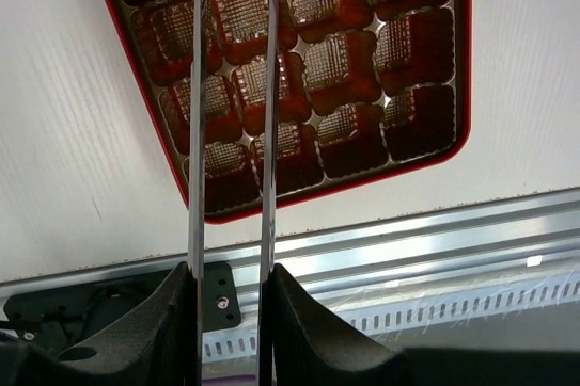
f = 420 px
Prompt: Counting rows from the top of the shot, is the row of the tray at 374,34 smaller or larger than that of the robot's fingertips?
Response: smaller

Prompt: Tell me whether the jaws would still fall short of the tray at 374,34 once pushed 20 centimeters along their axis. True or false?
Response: false

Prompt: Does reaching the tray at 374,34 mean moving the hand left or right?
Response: right

